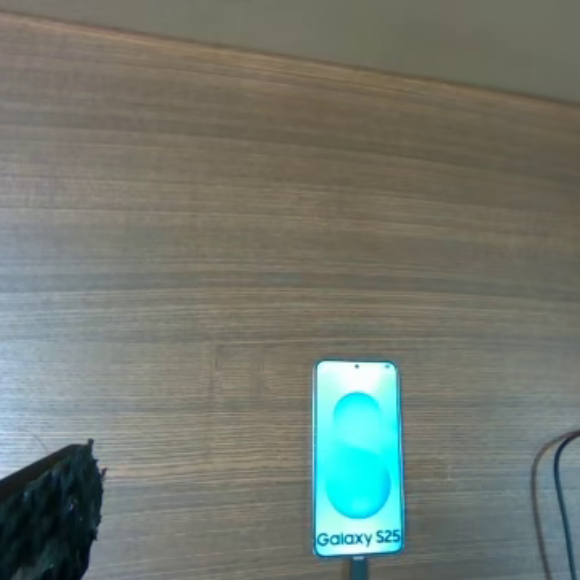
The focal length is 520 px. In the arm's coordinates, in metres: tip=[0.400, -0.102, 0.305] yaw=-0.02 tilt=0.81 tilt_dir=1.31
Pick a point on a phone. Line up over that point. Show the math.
Phone: at (358, 421)
Spot straight below the gripper: (246, 469)
Gap right in the image ~ 0.084 m
Gap up in the image ~ 0.038 m
Image right, in the arm's axes = (cos(yaw), sin(yaw)) = (cos(-0.02), sin(-0.02)) = (1.000, -0.020)
Image up, in the arm's axes = (-sin(yaw), cos(yaw)) = (0.020, 1.000)
Move = gap right * image right + gap up * image up = 0.084 * (1.000, -0.020) + 0.038 * (0.020, 1.000) = (0.085, 0.036) m
Target = tip + move = (0.400, -0.102) + (0.085, 0.036) = (0.485, -0.066) m
Length of the move = sqrt(0.085**2 + 0.036**2) = 0.092 m
Lined up before moving (within 0.02 m)? 0.092 >= 0.02, so no
